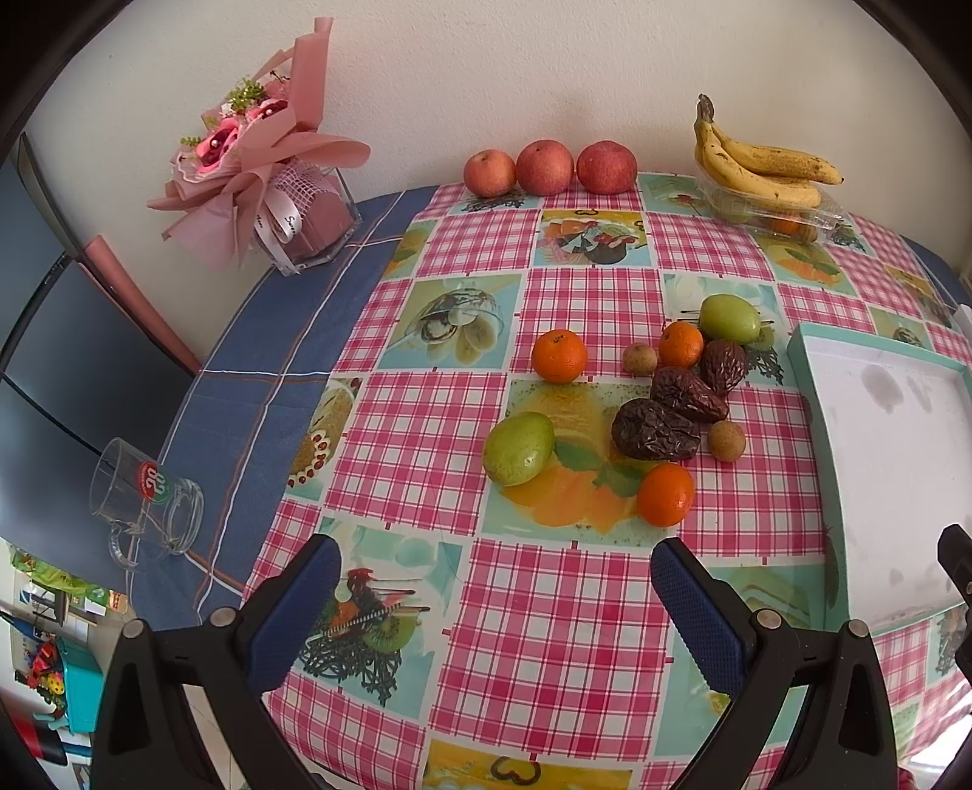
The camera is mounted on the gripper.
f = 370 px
Between the green fruit near (518, 448) and the wrapped bouquet near (262, 158), the more distant from the lens is the wrapped bouquet.
The physical width of the green fruit near (518, 448) comes out to 50 millimeters.
The range from the camera to the worktop near (389, 426) is 281 millimeters.
